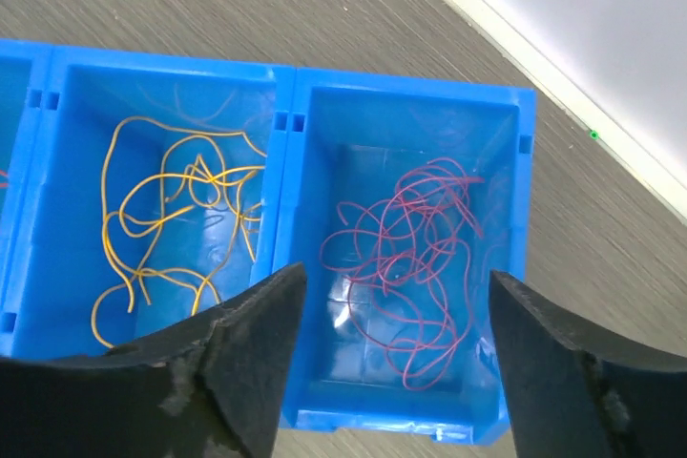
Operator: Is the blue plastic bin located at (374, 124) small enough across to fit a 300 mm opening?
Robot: Yes.
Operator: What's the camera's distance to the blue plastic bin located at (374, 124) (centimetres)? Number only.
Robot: 30.8
